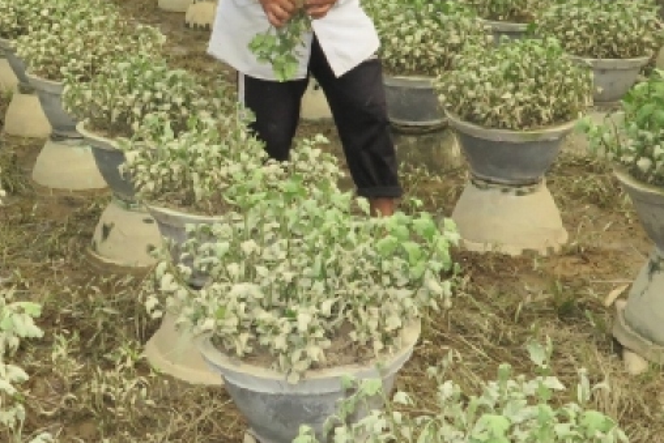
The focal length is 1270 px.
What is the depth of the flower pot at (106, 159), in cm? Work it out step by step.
Edge pixels: (84, 124), (126, 203)
Actual size ~ 36.7 cm
Size in the image = sqrt((126 - 84)**2 + (203 - 124)**2) = 89 px
Depth = focal length * actual size / size in the image = 1270 * 36.7 / 89 = 523.7 cm
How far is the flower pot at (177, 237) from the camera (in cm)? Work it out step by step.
Edge pixels: (192, 212), (192, 287)
Actual size ~ 24.6 cm
Size in the image = 287 - 212 = 75 px
Depth = focal length * actual size / size in the image = 1270 * 24.6 / 75 = 416.6 cm
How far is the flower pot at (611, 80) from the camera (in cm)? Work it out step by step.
Edge pixels: (580, 59), (650, 59)
Actual size ~ 34.1 cm
Size in the image = 650 - 580 = 70 px
Depth = focal length * actual size / size in the image = 1270 * 34.1 / 70 = 618.7 cm
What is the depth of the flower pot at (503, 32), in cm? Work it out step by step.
Edge pixels: (484, 29), (528, 29)
Actual size ~ 24.4 cm
Size in the image = 528 - 484 = 44 px
Depth = focal length * actual size / size in the image = 1270 * 24.4 / 44 = 704.3 cm
